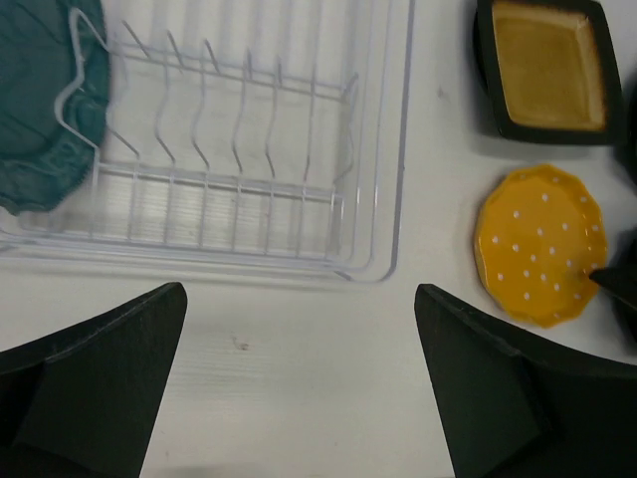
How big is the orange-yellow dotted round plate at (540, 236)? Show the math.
Actual size ≈ 18.9 cm
Edges: (518, 319), (562, 171)
Apparent size = √((562 - 518)² + (319 - 171)²) = 154 px
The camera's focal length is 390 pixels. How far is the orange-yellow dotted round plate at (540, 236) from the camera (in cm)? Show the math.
Depth = focal length · actual size / apparent size = 390 · 18.9 / 154 = 47.9 cm
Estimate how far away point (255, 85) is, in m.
0.39
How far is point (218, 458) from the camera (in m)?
0.37
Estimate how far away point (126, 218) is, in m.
0.35
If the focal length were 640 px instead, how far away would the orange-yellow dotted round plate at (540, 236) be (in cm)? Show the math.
Depth = focal length · actual size / apparent size = 640 · 18.9 / 154 = 78.5 cm
